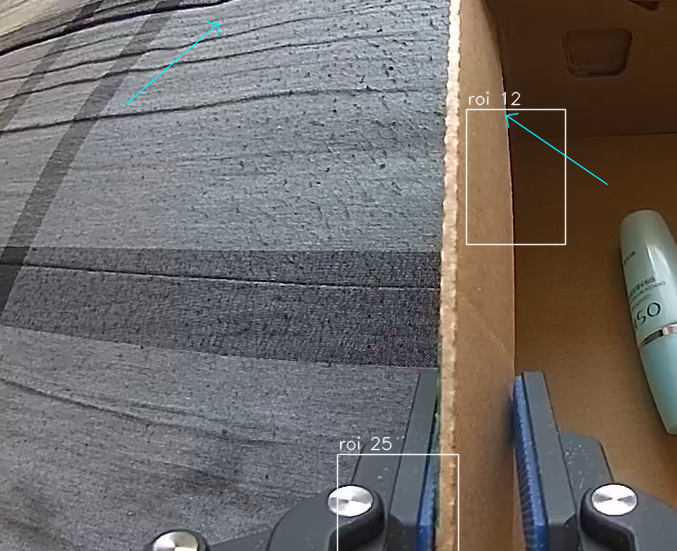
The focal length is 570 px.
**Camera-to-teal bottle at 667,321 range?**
Looking through the camera, the teal bottle at 667,321 is about 17.0 centimetres away.

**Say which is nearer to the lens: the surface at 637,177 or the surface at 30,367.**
Of the surface at 637,177 and the surface at 30,367, the lower depth value goes to the surface at 637,177.

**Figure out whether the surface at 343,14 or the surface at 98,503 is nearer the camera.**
Of the surface at 98,503 and the surface at 343,14, the one in front from the camera's view is the surface at 98,503.

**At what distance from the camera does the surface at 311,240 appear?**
The scene depth at the surface at 311,240 is 26.4 centimetres.

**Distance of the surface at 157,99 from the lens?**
The camera sees the surface at 157,99 at a depth of 36.7 centimetres.

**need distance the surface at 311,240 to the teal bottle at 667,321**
The vector from the surface at 311,240 to the teal bottle at 667,321 has a length of 15.7 centimetres.

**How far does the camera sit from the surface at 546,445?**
The scene depth at the surface at 546,445 is 9.0 centimetres.

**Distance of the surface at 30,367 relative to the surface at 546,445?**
The vector from the surface at 546,445 to the surface at 30,367 has a length of 27.7 centimetres.

